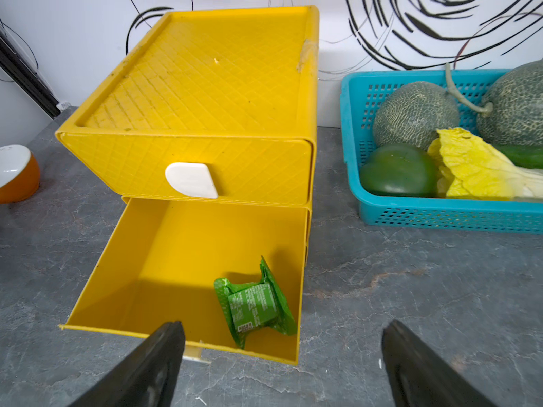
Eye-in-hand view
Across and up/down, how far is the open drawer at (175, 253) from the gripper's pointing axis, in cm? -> 12 to the left, then 8 down
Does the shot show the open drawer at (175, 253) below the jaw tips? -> no
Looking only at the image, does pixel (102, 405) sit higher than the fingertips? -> no
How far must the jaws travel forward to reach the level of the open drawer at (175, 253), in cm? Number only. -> 15
